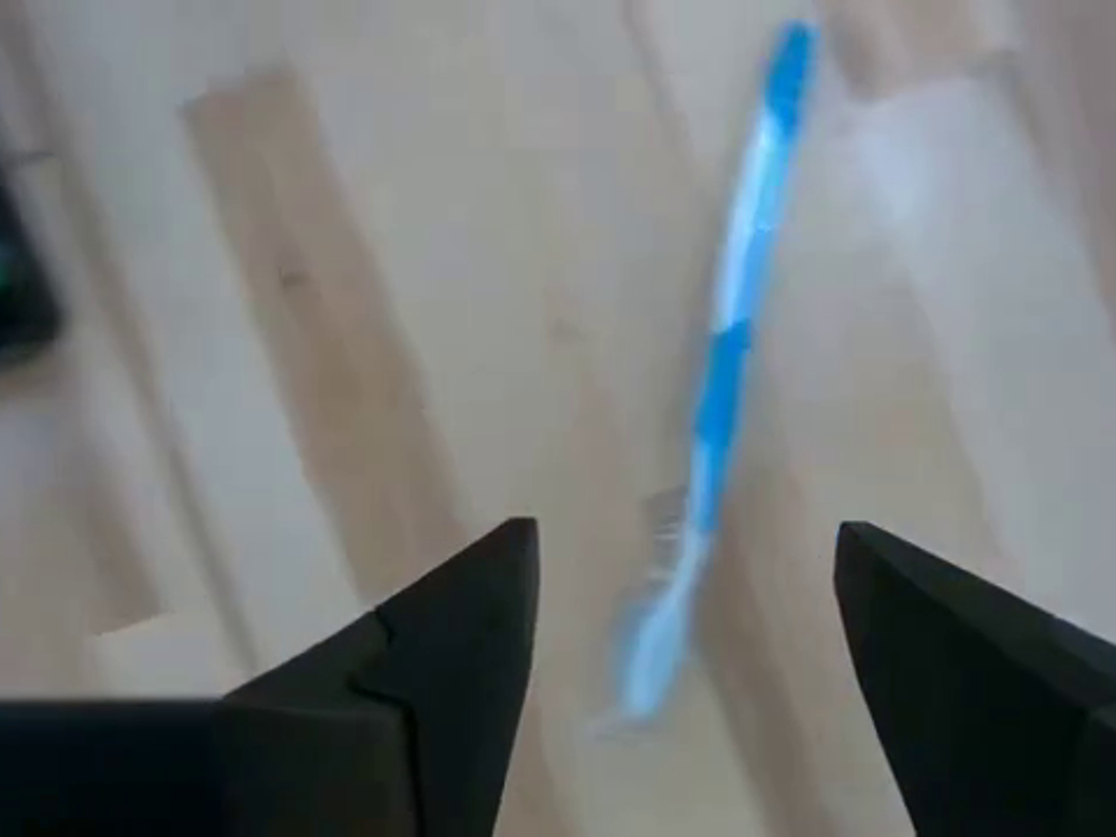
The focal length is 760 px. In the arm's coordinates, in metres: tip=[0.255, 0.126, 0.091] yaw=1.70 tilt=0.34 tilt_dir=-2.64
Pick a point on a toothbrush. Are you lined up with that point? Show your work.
Toothbrush: pixel (721, 398)
Going straight down, the gripper lands at: (701, 473)
Offset right in the image ≈ 0.006 m
Offset up in the image ≈ 0.020 m
Image right, in the arm's axes = (cos(yaw), sin(yaw)) = (cos(1.70), sin(1.70)) = (-0.129, 0.992)
Image up, in the arm's axes = (-sin(yaw), cos(yaw)) = (-0.992, -0.129)
Move = offset right * image right + offset up * image up = 0.006 * (-0.129, 0.992) + 0.020 * (-0.992, -0.129) = (-0.021, 0.003) m
New position = tip + move = (0.255, 0.126) + (-0.021, 0.003) = (0.234, 0.129) m
Length of the move = sqrt((-0.021)^2 + 0.003^2) = 0.021 m
Lined up (within 0.02 m)? 0.021 >= 0.02, so no
